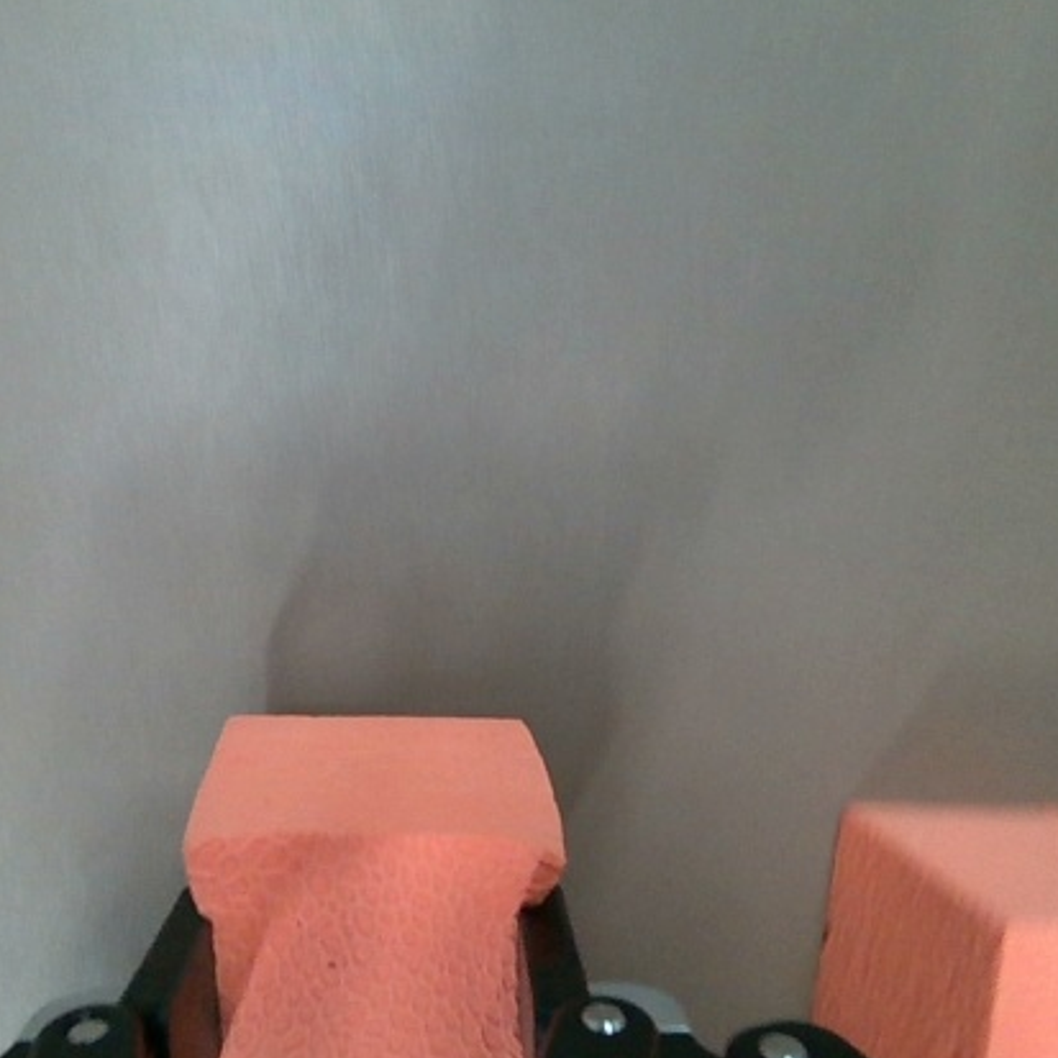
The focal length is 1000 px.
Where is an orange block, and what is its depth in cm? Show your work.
Position in the image: (370, 854)
Opposite edges: (216, 949), (516, 949)
Apparent span = 516 - 216 = 300 px
Real span ≈ 4.3 cm
Depth = focal length × real span / apparent span = 1000 × 4.3 / 300 = 14.3 cm
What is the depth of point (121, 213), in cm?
20.3
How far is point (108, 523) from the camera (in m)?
0.21
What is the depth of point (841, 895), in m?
0.23
